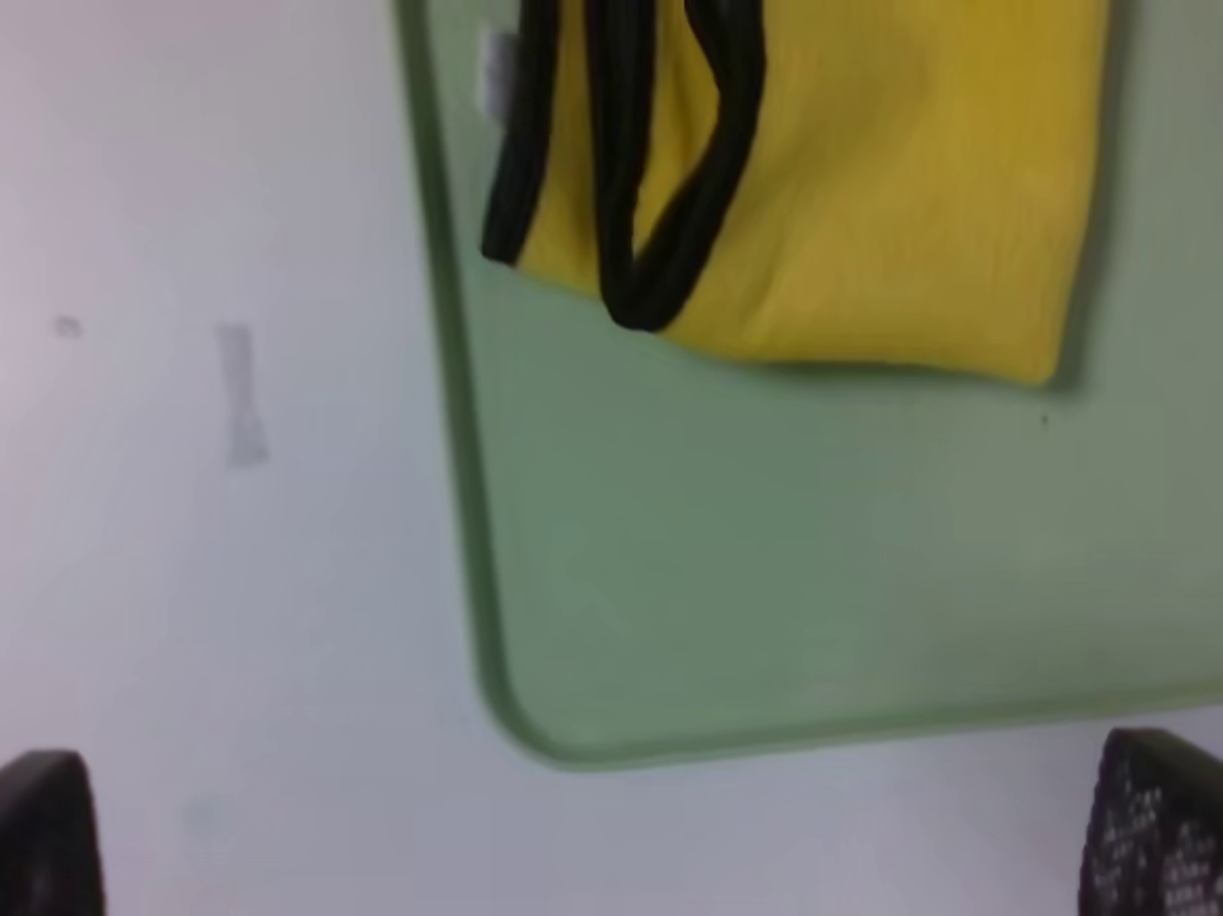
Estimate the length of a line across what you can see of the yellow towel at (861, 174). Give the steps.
True size ≈ 15.7 cm
Edges: (504, 145), (1089, 193)
Size in pixels = √((1089 - 504)² + (193 - 145)²) = 587 px
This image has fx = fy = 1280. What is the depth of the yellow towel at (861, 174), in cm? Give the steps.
Distance = focal length × true size / size in pixels = 1280 × 15.7 / 587 = 34.2 cm
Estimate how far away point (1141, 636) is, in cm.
39.6
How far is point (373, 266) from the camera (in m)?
0.38
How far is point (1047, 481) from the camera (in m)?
0.39
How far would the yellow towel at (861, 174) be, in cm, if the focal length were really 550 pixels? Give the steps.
Distance = focal length × true size / size in pixels = 550 × 15.7 / 587 = 14.7 cm
